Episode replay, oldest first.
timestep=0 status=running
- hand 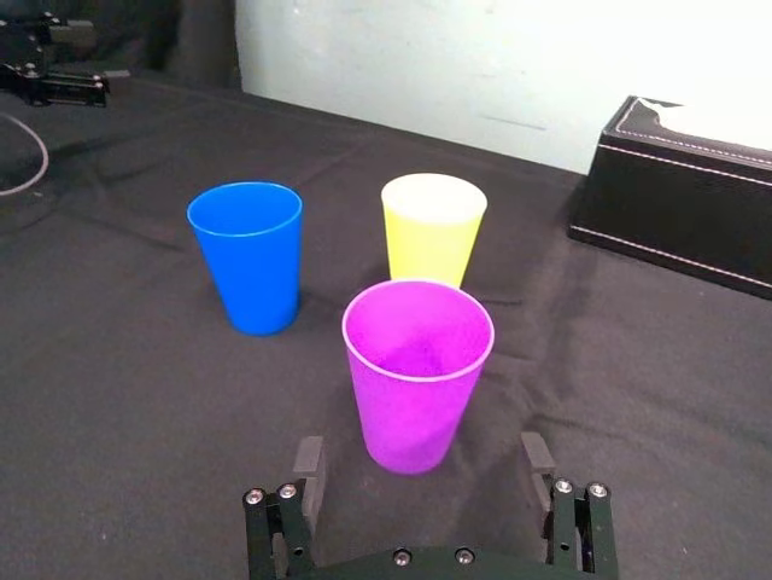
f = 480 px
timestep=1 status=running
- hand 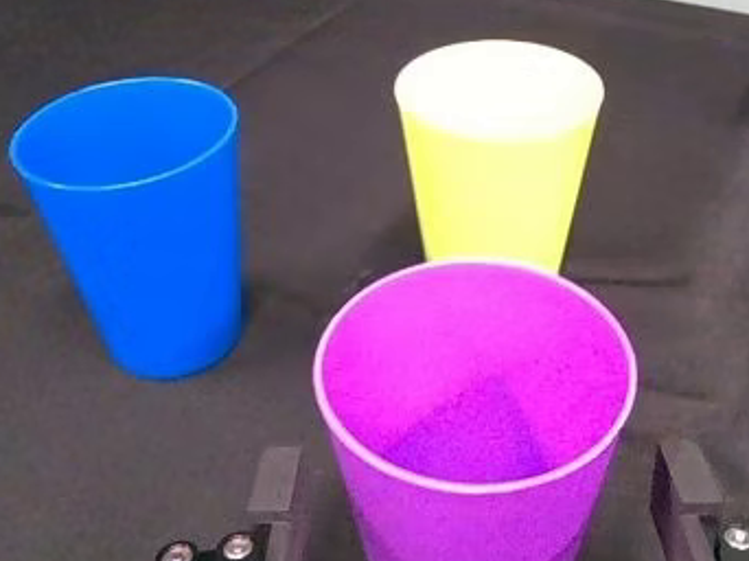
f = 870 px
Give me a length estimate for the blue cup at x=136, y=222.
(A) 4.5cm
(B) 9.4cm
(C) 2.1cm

(B) 9.4cm

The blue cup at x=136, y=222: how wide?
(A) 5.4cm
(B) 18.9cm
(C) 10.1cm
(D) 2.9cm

(A) 5.4cm

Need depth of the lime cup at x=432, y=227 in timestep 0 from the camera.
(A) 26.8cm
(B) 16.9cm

(A) 26.8cm

